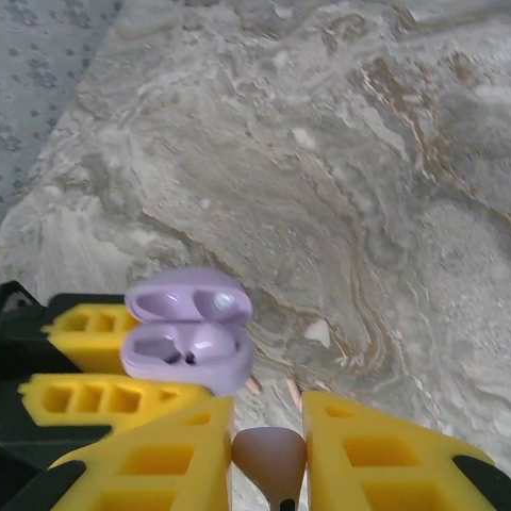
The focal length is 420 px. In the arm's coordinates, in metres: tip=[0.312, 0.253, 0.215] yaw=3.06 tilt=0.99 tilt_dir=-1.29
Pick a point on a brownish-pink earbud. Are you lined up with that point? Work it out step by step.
Brownish-pink earbud: pixel (269, 455)
Spot straight below the gripper: (268, 412)
Error right in the picture ≈ 0.003 m
Error up in the picture ≈ -0.009 m
Picture right, in the arm's axes = (cos(yaw), sin(yaw)) = (cos(3.06), sin(3.06)) = (-0.997, 0.082)
Picture up, in the arm's axes = (-sin(yaw), cos(yaw)) = (-0.082, -0.997)
Move = error right * picture right + error up * picture up = 0.003 * (-0.997, 0.082) + (-0.009) * (-0.082, -0.997) = (-0.002, 0.009) m
Goal = tip + move = (0.312, 0.253) + (-0.002, 0.009) = (0.310, 0.262) m
Length of the move = sqrt((-0.002)^2 + 0.009^2) = 0.009 m
Lined up (within 0.02 m)? 0.009 < 0.02, so yes
